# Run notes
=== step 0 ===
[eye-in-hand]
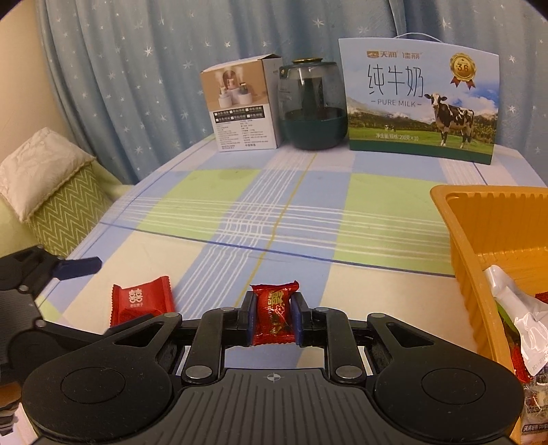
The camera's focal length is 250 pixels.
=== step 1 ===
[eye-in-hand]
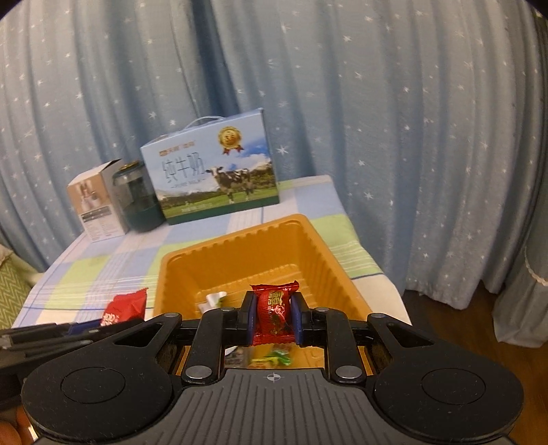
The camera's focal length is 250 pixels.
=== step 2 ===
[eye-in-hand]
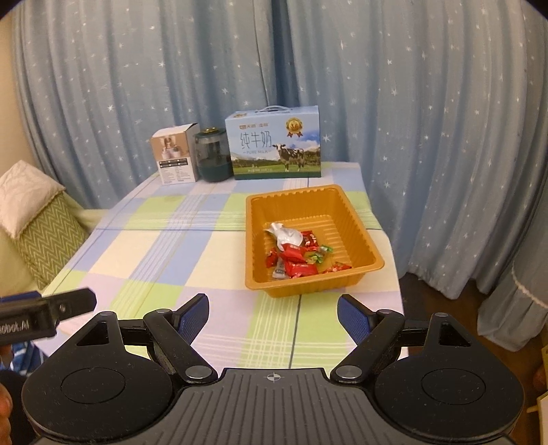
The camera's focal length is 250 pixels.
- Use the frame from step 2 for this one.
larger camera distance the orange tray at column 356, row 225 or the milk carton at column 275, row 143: the milk carton
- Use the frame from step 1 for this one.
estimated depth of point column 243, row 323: 0.094 meters
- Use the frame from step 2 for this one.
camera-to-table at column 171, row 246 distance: 0.573 meters
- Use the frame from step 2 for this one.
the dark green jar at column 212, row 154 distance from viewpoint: 0.781 meters
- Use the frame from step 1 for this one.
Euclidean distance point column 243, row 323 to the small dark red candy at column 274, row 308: 0.040 meters
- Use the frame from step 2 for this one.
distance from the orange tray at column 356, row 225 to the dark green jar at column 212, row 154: 0.530 meters
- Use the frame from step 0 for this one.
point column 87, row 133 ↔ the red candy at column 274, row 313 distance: 1.414 meters
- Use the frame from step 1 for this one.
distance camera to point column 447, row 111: 0.640 meters
